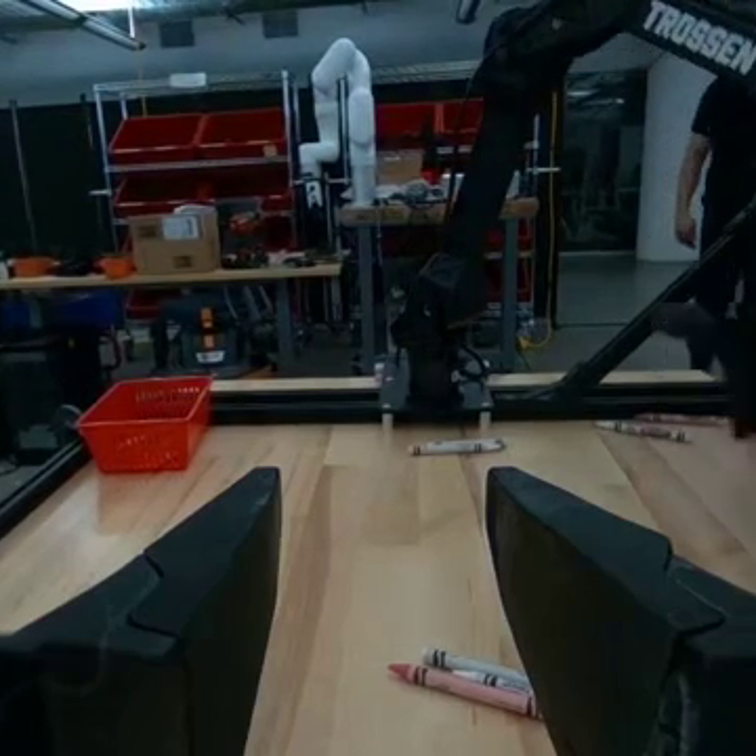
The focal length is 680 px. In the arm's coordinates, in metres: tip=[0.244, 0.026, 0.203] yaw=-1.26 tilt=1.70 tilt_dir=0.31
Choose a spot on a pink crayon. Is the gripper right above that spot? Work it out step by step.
Pink crayon: pixel (515, 702)
Where the gripper would land: below the picture
Offset right in the picture: about 0.069 m
Offset up in the picture: about 0.203 m
Picture right, in the arm's axes = (cos(yaw), sin(yaw)) = (cos(-1.26), sin(-1.26)) = (0.306, -0.952)
Picture up, in the arm's axes = (-sin(yaw), cos(yaw)) = (0.952, 0.306)
Move = offset right * picture right + offset up * picture up = 0.069 * (0.306, -0.952) + 0.203 * (0.952, 0.306) = (0.214, -0.004) m
New position = tip + move = (0.244, 0.026) + (0.214, -0.004) = (0.458, 0.022) m
Distance to move = sqrt(0.214^2 + (-0.004)^2) = 0.214 m
Lined up (within 0.02 m)? 0.214 >= 0.02, so no
